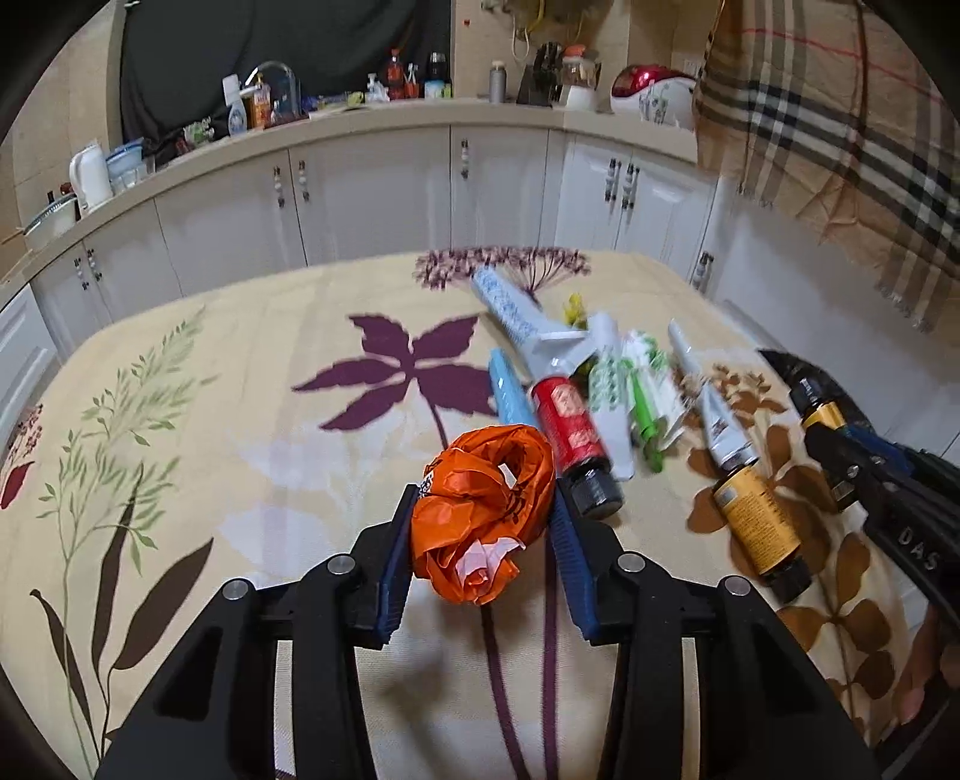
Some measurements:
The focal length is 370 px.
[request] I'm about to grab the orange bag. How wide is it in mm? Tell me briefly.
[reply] Width-wise, the orange bag comes in at 37 mm.
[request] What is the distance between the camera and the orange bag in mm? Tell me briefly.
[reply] The range from the camera to the orange bag is 95 mm.
